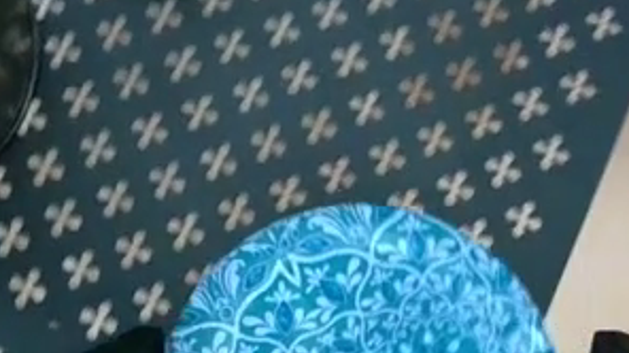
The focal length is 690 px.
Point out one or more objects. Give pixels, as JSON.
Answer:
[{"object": "black mesh rack", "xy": [474, 86]}]

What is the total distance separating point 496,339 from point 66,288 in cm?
8.8

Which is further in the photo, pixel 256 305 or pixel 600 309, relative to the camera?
pixel 600 309

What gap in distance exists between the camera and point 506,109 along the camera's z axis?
15.2 centimetres

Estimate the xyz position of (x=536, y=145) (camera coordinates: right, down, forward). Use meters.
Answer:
(0.048, -0.007, 0.151)

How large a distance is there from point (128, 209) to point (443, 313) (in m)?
0.074

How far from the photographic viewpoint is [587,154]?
151mm

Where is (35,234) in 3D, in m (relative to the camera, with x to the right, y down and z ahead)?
(-0.058, 0.012, 0.141)

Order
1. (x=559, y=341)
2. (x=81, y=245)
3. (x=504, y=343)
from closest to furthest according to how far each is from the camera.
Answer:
(x=504, y=343)
(x=81, y=245)
(x=559, y=341)

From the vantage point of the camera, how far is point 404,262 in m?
0.099

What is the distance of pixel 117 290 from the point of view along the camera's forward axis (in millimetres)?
140

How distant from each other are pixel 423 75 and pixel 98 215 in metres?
0.076

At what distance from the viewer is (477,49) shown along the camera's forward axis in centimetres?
15.4

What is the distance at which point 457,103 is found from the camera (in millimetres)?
152

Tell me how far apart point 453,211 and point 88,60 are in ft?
0.277

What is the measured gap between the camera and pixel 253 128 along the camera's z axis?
14.8cm

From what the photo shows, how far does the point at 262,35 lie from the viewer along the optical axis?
0.152 m

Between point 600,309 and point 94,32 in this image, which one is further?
point 600,309
